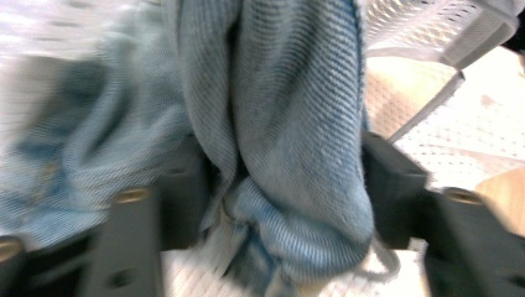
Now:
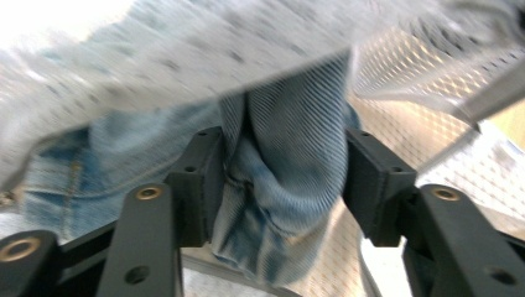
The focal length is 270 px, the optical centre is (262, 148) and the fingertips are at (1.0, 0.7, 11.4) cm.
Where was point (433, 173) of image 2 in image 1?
[415, 132]
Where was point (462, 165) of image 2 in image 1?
[444, 118]
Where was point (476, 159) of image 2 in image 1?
[459, 109]
